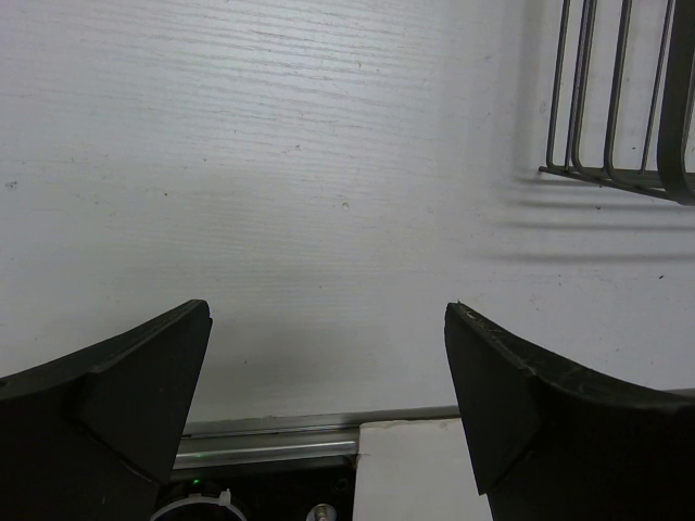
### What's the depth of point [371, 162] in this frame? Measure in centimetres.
The depth is 24.8 cm.

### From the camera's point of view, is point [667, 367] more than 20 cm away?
Yes

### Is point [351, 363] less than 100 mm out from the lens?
No

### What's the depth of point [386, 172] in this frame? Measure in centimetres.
Looks like 25.1 cm.

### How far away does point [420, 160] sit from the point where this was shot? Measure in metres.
Roughly 0.255 m from the viewpoint.

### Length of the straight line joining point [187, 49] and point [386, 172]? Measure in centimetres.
It's about 12.4 cm.

